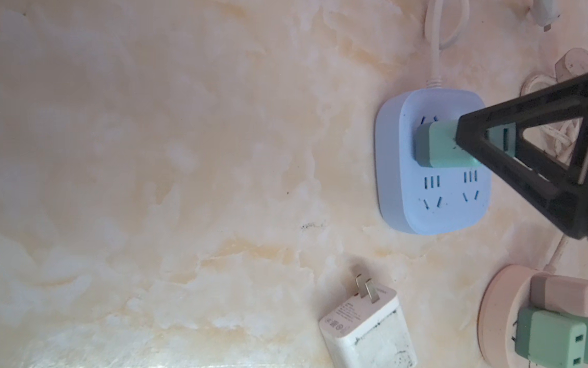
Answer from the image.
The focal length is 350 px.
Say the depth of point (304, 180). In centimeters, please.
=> Close to 23.3 centimeters.
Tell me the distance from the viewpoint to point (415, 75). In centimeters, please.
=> Maybe 27.3 centimeters.
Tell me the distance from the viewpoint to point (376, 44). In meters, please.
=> Looks like 0.257 meters.
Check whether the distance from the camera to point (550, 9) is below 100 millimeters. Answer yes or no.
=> No.
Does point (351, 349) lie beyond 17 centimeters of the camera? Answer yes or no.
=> Yes.
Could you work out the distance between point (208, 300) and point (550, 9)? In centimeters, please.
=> Around 38.6 centimeters.
